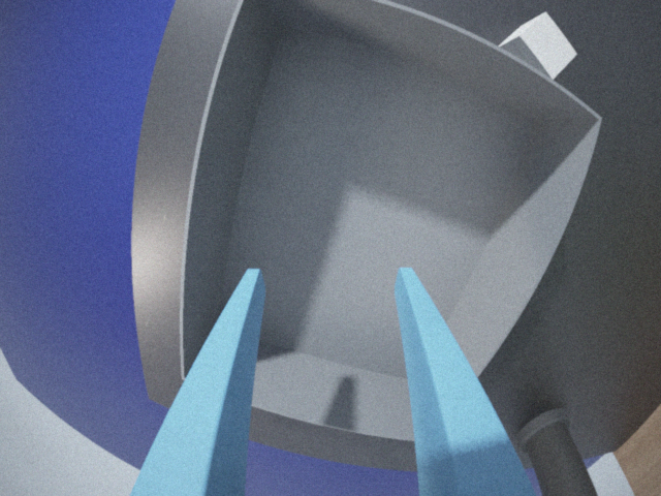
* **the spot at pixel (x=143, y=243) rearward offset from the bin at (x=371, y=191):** 3cm.
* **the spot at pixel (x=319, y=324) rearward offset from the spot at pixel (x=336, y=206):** 4cm.
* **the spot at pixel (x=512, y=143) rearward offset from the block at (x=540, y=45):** 6cm.
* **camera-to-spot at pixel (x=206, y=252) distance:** 18cm.
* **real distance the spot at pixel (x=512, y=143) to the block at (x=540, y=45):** 8cm.
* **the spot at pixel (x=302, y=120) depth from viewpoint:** 19cm.
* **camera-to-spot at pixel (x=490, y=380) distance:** 26cm.
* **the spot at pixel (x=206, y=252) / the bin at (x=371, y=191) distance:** 12cm.
